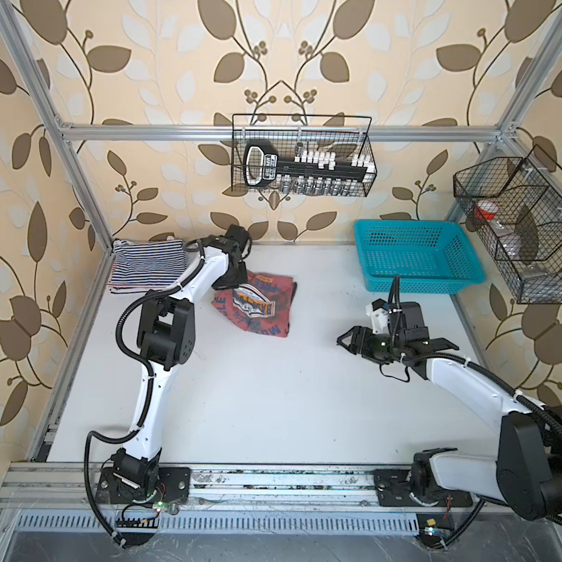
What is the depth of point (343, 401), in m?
0.91
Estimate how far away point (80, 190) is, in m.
1.06
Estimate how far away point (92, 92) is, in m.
0.87
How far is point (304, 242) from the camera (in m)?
1.26
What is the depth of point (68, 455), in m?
0.80
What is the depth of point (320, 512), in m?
0.73
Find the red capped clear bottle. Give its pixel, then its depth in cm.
(506, 239), 71.6 cm
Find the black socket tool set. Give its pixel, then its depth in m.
(301, 172), 0.860 m
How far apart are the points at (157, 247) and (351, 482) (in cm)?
84.2
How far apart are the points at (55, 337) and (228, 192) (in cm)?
66.1
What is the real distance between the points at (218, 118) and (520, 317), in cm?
94.4
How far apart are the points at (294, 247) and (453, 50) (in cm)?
68.2
